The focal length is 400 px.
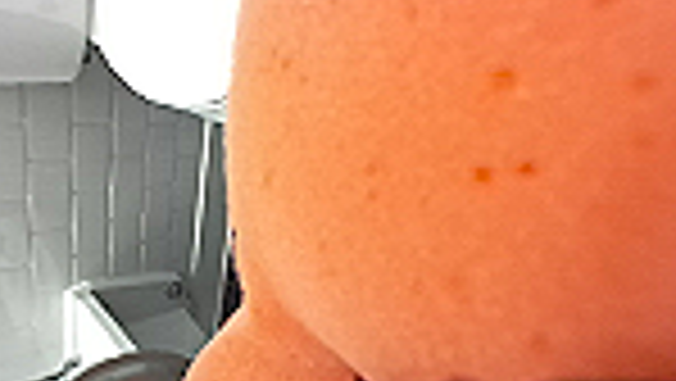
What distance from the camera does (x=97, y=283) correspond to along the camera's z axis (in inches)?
38.68

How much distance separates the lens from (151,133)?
96.7 cm

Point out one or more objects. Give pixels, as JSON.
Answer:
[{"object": "sponge", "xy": [474, 188]}]

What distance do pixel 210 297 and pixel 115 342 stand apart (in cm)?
40.6

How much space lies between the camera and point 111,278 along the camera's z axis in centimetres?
101.5

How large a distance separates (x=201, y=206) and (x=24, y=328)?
497 mm

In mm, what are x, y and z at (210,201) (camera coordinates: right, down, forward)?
(-371, 34, 1153)

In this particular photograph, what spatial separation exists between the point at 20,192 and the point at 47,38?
36.7 centimetres

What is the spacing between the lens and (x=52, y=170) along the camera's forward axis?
835mm

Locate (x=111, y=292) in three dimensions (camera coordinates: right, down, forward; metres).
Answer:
(-0.579, 0.261, 0.997)

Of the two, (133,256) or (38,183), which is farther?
(133,256)

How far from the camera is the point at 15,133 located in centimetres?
76.9

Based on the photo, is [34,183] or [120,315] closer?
[34,183]

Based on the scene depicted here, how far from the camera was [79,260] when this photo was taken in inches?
37.03

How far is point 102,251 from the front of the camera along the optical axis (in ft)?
3.20

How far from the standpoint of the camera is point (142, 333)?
106.8 cm

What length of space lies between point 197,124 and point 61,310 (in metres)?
0.57
